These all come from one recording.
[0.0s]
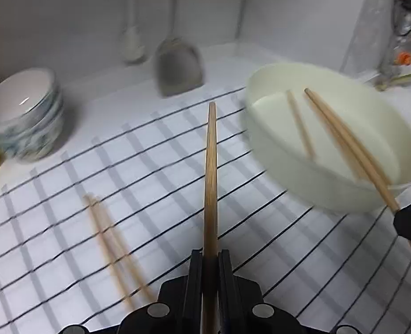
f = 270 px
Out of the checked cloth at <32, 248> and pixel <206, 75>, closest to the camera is the checked cloth at <32, 248>.
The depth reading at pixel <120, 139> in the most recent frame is 35.5 cm.
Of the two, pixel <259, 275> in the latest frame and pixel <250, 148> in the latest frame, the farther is pixel <250, 148> in the latest frame.
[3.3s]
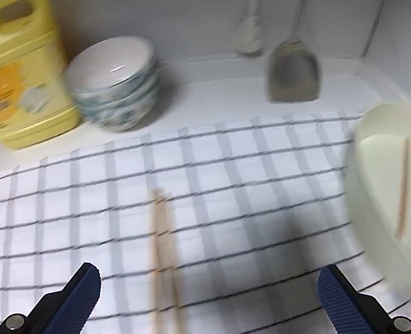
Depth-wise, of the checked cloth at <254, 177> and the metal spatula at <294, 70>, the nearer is the checked cloth.
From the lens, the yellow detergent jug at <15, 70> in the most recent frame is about 25.1 cm away.
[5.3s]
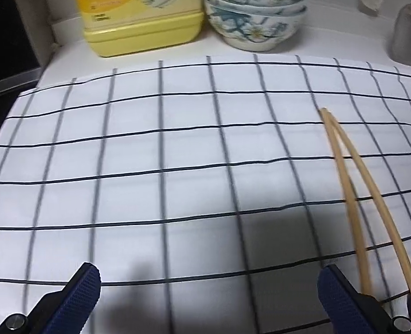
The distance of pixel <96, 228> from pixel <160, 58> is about 20.5 cm.
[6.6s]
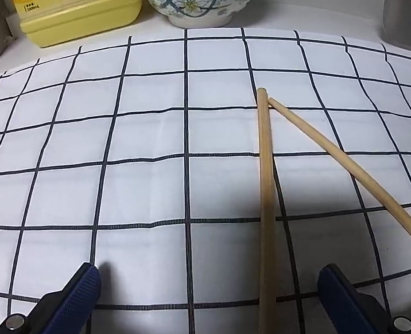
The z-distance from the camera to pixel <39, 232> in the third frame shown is 15.8 cm.
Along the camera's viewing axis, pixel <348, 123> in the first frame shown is 42.8 cm out.
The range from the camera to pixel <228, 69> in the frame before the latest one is 25.1 cm.
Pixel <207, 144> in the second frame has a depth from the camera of 33.4 cm.
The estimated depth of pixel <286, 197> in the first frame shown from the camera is 32.8 cm.
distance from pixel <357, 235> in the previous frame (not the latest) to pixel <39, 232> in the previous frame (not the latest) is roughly 21.6 cm
